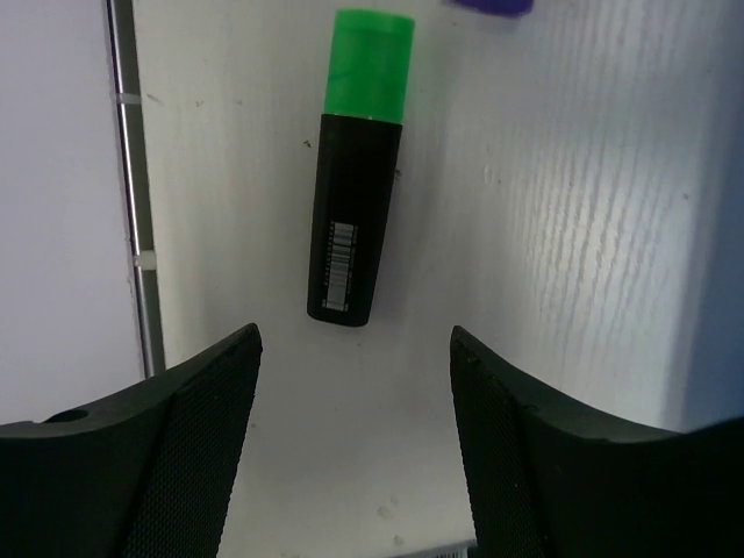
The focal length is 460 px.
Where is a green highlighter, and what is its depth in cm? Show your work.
Location: (370, 49)
Endpoints: (317, 162), (394, 172)
Size in the image = √((394 − 317)² + (172 − 162)²) = 78 px
True size ≈ 2.6 cm
Distance = focal length × true size ÷ size in the image = 460 × 2.6 ÷ 78 = 15.3 cm
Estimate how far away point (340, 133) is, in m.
0.147
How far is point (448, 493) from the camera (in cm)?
18.9
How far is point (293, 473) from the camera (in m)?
0.202
